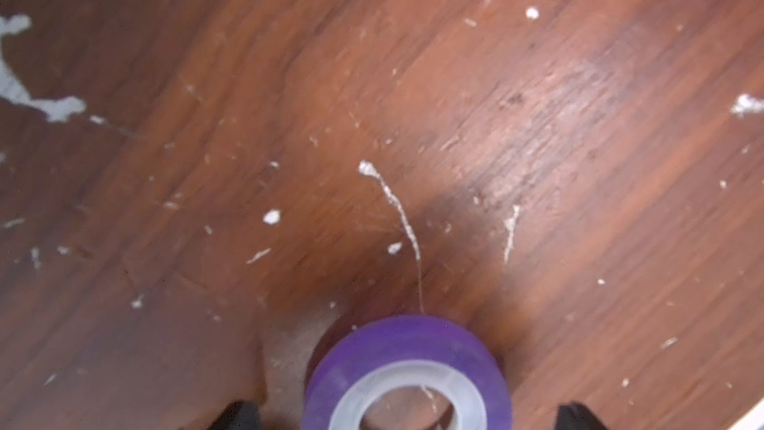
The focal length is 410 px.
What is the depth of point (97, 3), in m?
0.076
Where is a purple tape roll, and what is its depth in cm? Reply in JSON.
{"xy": [404, 350], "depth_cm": 9.5}
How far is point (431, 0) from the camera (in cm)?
8.4
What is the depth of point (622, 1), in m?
0.090
